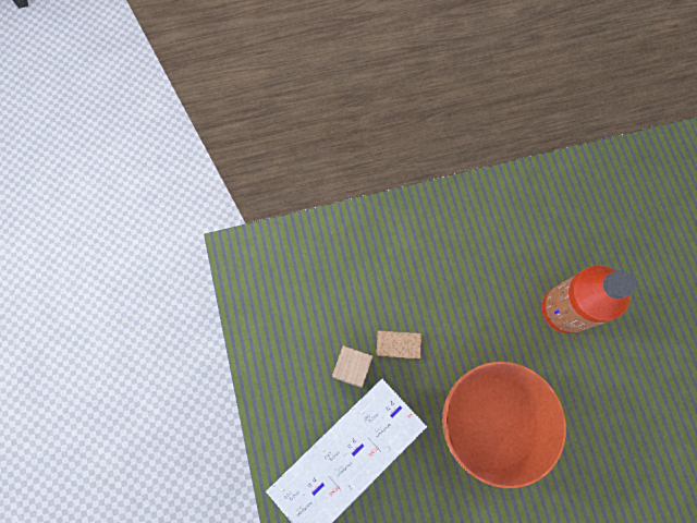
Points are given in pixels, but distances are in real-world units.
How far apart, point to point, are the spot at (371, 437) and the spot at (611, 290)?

31.6 cm.

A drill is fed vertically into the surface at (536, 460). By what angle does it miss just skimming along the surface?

14°.

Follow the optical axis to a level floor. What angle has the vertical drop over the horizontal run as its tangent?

75°.

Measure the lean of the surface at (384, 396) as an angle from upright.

90°.

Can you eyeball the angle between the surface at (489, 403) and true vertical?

90°.

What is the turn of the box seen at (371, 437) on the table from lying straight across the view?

43°.

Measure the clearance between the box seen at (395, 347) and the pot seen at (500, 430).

5.8 cm.

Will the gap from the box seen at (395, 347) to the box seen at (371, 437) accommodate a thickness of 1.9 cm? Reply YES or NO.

YES.

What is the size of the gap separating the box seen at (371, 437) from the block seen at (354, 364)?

1.0 cm.

